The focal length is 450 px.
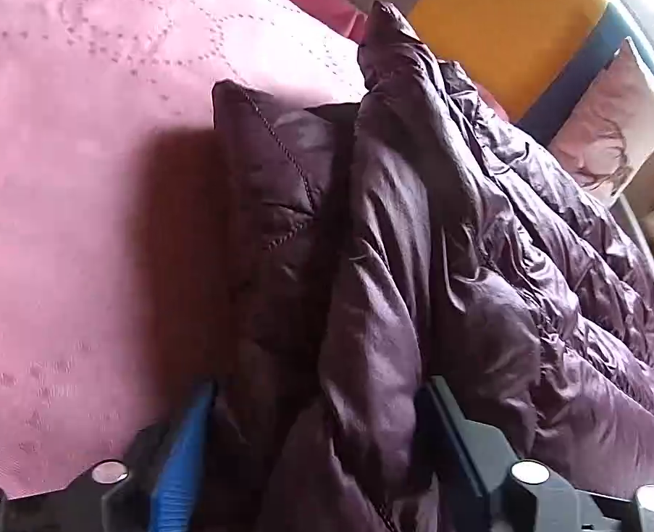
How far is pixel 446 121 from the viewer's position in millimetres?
147

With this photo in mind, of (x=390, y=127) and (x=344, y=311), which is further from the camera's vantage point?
(x=390, y=127)

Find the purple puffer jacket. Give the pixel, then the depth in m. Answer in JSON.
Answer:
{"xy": [466, 265], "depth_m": 0.129}

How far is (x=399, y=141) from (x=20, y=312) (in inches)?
5.10

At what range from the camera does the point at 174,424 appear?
0.308 feet

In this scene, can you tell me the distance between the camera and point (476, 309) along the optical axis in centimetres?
12.3

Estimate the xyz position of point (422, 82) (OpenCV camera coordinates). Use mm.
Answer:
(35, -67, 150)

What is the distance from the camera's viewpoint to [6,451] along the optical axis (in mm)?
85

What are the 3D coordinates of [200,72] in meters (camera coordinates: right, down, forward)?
(-0.063, -0.098, 0.205)

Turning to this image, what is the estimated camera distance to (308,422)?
99mm

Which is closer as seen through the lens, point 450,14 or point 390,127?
point 390,127

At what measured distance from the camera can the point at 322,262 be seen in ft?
0.418

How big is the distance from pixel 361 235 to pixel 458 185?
0.040m

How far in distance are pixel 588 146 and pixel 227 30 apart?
966 mm

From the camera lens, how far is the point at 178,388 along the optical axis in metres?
0.125

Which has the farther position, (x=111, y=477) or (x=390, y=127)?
(x=390, y=127)

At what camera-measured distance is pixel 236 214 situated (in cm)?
14.2
